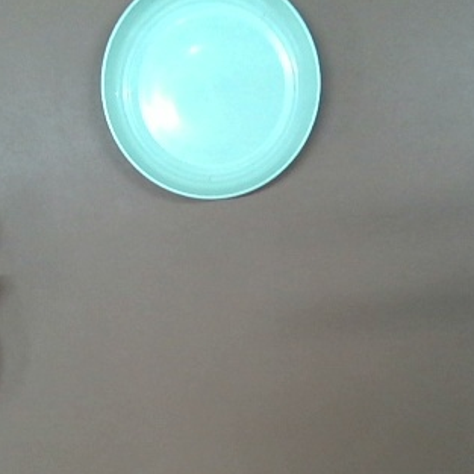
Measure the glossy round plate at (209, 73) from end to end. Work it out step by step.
Actual span ≈ 19.9 cm
Opposite edges: (131, 4), (290, 163)
Span in the image = √((290 - 131)² + (163 - 4)²) = 225 px
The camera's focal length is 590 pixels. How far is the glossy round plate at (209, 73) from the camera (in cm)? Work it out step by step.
Distance = focal length · actual span / span in the image = 590 · 19.9 / 225 = 52.2 cm
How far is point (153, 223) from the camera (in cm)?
58.4
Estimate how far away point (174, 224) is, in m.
0.584
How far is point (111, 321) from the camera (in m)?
0.609
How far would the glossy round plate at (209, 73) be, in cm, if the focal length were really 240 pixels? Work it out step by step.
Distance = focal length · actual span / span in the image = 240 · 19.9 / 225 = 21.2 cm
